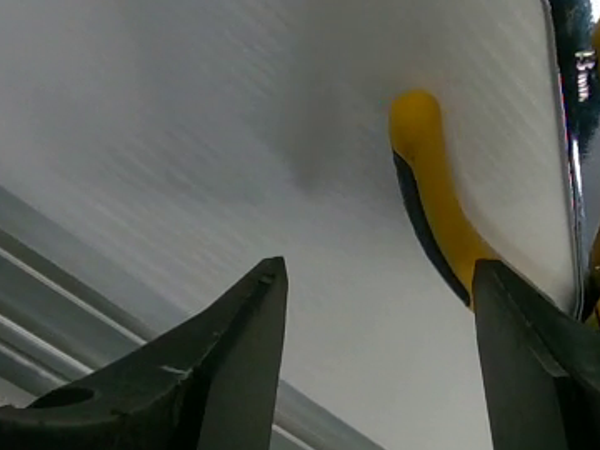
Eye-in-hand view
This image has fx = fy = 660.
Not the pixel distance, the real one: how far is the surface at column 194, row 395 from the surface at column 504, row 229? about 10.4 cm
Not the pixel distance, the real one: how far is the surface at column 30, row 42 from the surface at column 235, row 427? about 9.9 cm
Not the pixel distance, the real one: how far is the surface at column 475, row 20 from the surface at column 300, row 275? about 8.6 cm
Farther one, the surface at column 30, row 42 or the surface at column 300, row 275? the surface at column 300, row 275
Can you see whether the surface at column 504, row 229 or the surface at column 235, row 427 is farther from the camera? the surface at column 504, row 229
